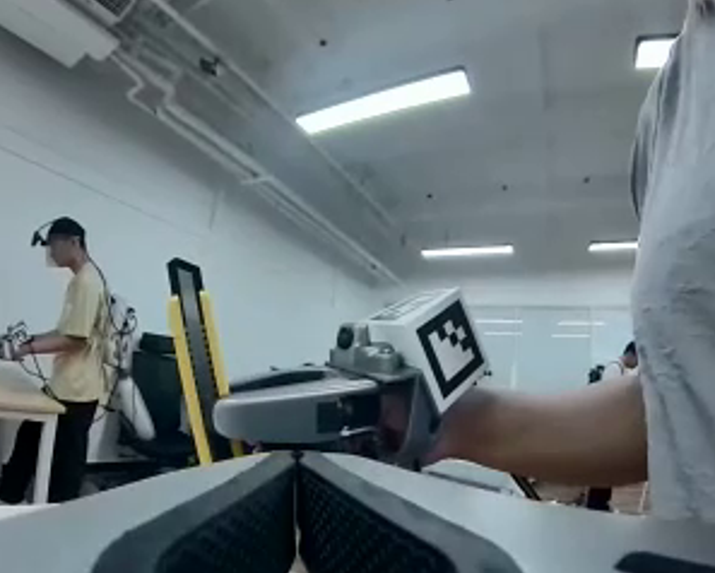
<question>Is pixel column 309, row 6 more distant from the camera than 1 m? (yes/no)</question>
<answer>Yes.</answer>
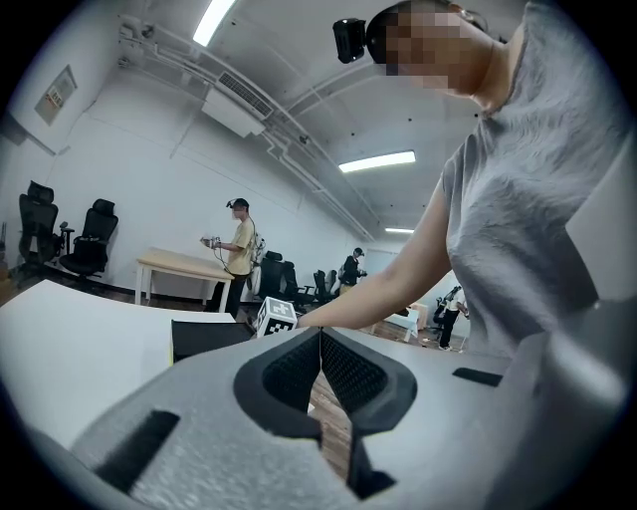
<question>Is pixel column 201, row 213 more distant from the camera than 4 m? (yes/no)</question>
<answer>No.</answer>
